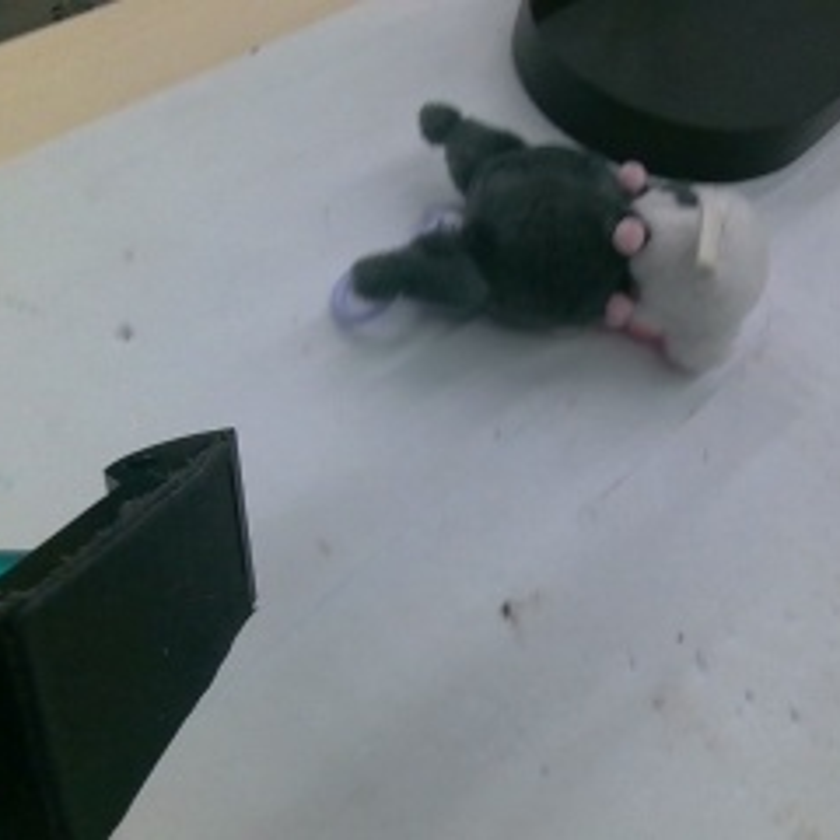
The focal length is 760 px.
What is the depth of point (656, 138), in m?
0.302
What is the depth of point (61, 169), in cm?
27.7
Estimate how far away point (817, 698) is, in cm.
22.3
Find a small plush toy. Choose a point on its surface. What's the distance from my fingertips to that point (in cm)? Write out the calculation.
Where the fingertips would meet: pixel (600, 470), depth ~ 11.4 cm
Small plush toy: pixel (523, 267), depth ~ 23.4 cm
Ahead = object depth - fingertip depth = 23.4 - 11.4 = 12.0 cm
Right of the fingertips ~ -1.4 cm
Down from the fingertips ~ -5.4 cm
Straight-line distance = sqrt(ahead**2 + right**2 + down**2) = sqrt(12.0**2 + (-1.4)**2 + (-5.4)**2) = 13.2 cm
